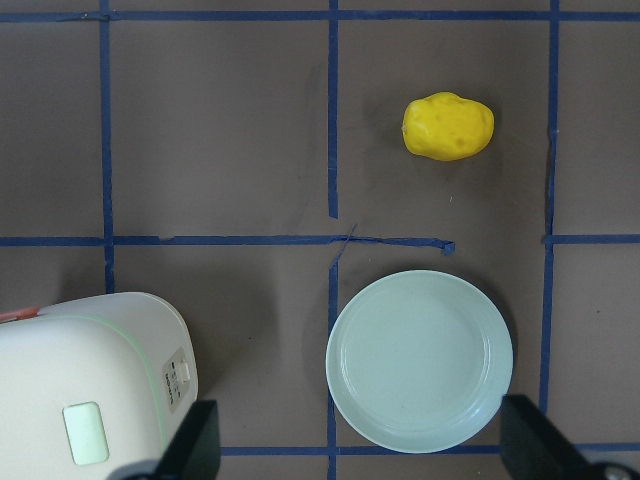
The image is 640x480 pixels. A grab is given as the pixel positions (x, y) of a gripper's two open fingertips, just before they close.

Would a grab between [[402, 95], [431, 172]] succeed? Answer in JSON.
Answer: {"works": true}

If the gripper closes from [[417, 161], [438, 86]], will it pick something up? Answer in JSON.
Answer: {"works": true}

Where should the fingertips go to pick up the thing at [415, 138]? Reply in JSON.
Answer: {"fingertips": [[434, 169], [455, 87]]}

